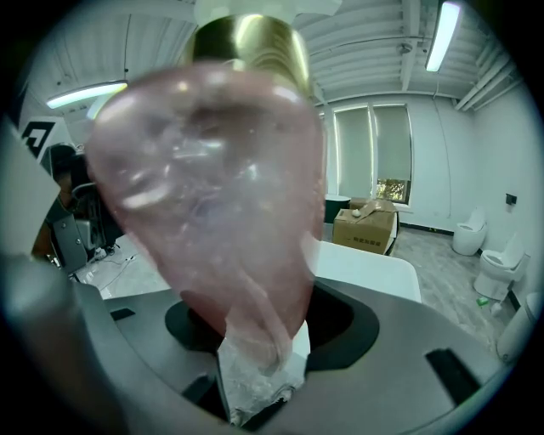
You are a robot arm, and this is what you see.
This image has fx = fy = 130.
* **point (372, 261) / point (374, 171) distance (meters):** 2.48
* **measured depth of point (374, 171) (meters):** 2.19
* **sensor-to-point (372, 261) distance (meters):** 0.65
* **depth of point (371, 207) (meters):** 1.42
* **depth reading for point (361, 129) (meters):** 2.11
* **closer one (point (376, 149), point (342, 153)):** point (376, 149)
* **direct distance point (371, 207)–point (342, 153) (meters):** 1.78
* **lens-to-point (358, 206) distance (meters):** 2.00
